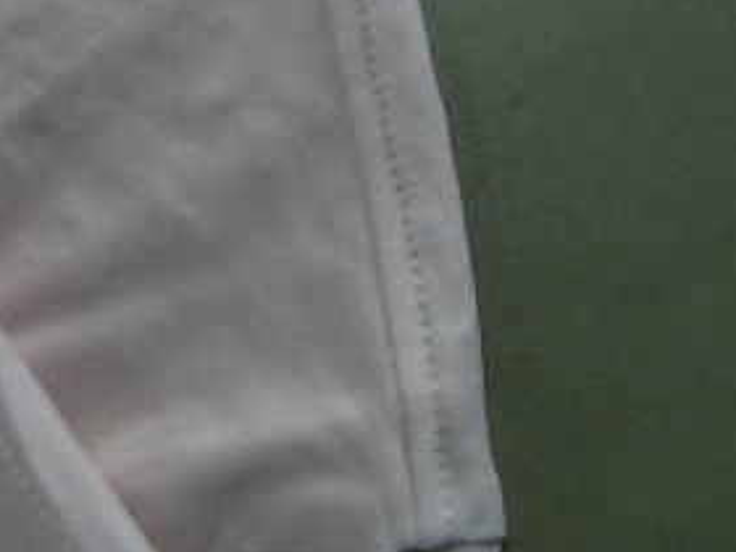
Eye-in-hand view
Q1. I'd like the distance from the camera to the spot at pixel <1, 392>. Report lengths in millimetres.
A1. That's 162 mm.

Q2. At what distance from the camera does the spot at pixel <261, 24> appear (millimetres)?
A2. Maybe 159 mm.

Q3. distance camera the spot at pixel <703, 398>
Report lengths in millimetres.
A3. I'd estimate 158 mm.

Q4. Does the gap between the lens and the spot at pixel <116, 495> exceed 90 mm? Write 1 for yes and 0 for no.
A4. 1

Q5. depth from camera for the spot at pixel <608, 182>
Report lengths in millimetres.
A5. Maybe 158 mm.

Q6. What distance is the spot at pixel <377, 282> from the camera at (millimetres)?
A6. That's 160 mm.

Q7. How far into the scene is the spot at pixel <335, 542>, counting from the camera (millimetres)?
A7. Around 162 mm.

